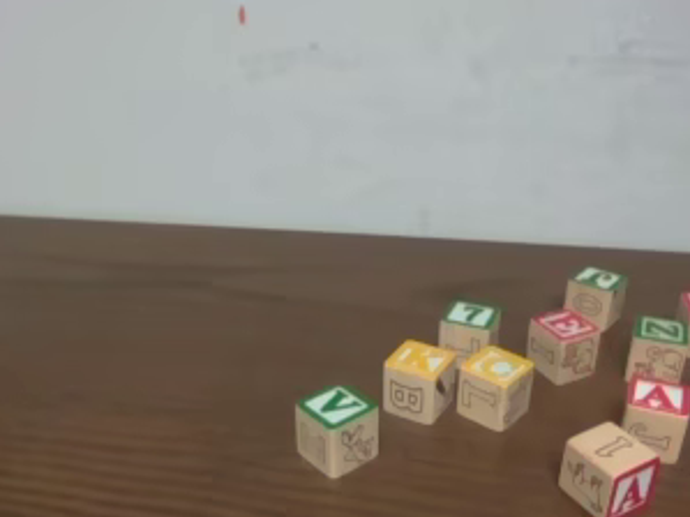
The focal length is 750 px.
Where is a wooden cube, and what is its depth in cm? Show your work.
Position in the image: (338, 416)
Edges: (336, 386), (336, 476)
Size in the image = 476 − 386 = 90 px
True size ≈ 4.4 cm
Distance from the camera = focal length × true size ÷ size in the image = 750 × 4.4 ÷ 90 = 36.7 cm
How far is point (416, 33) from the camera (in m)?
0.542
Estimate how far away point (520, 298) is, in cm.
52.6
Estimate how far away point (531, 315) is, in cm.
50.6
